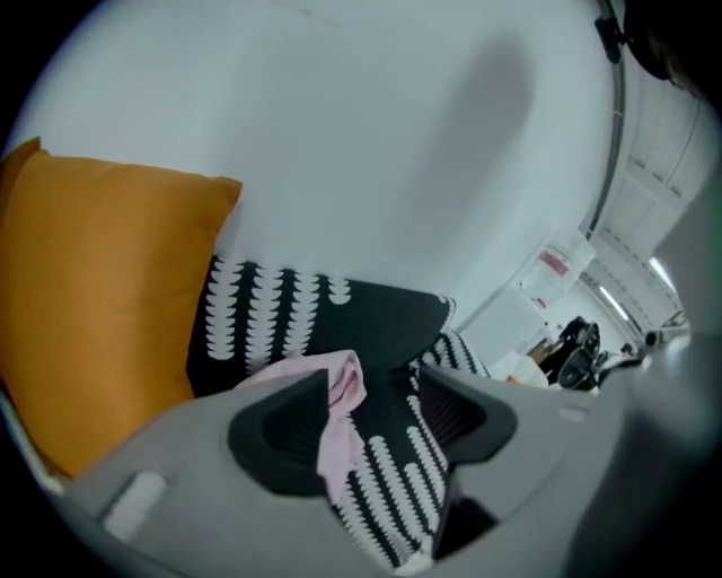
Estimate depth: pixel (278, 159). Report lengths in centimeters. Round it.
21
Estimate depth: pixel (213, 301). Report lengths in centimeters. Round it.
27
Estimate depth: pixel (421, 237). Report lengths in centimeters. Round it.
43
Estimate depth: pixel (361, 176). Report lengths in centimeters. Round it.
28
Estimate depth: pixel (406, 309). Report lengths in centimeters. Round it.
51
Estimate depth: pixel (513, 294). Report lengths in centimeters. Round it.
85
